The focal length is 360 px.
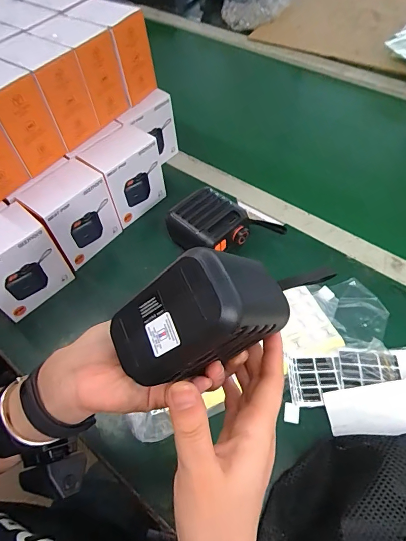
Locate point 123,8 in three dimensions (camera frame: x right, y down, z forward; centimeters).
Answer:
(-11.0, -36.1, 49.4)

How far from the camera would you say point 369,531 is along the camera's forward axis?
0.29m

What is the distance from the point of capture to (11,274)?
42.9 centimetres

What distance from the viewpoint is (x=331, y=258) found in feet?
1.65

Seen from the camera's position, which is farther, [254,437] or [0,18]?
[0,18]

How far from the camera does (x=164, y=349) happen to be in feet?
0.65

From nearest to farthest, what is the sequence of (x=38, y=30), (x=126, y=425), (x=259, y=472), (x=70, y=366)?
(x=259, y=472) < (x=70, y=366) < (x=126, y=425) < (x=38, y=30)

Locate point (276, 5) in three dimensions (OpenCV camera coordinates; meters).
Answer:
(0.192, -0.692, 0.935)

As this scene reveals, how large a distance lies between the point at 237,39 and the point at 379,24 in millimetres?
350

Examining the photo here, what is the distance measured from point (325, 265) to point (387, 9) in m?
0.86

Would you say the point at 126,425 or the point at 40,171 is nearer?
the point at 126,425

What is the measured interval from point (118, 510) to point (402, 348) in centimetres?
43.5

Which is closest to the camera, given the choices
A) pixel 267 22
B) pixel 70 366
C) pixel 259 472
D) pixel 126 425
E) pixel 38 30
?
pixel 259 472

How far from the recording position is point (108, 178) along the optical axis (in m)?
0.48

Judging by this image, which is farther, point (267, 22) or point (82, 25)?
point (267, 22)

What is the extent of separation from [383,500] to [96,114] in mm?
552

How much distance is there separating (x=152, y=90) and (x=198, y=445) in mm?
548

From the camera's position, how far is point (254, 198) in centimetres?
58.8

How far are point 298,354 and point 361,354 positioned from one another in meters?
0.07

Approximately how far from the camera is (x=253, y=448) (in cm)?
19.9

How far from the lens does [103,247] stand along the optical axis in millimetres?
543

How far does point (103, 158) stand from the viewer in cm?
49.2

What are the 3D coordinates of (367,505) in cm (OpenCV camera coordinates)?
(13.8, 19.8, 30.1)
